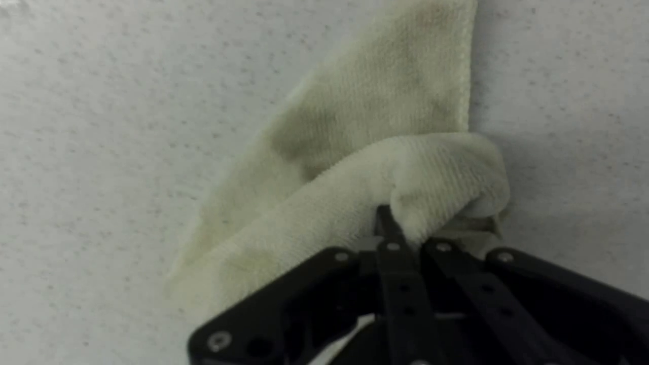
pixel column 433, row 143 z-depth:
0.157 m
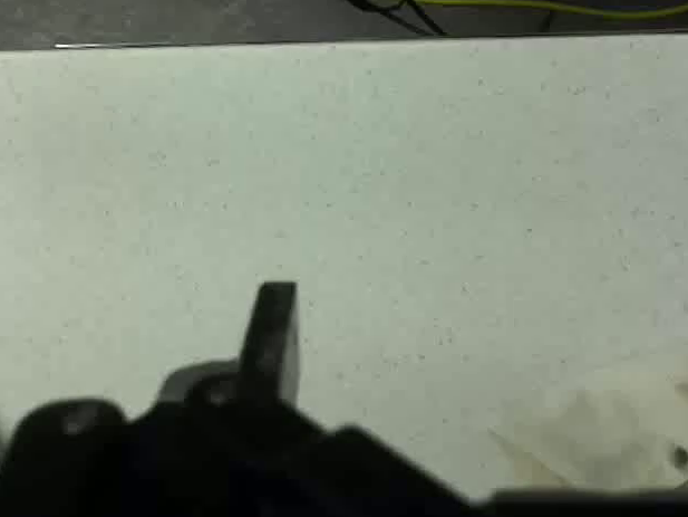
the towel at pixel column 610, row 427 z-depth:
0.497 m
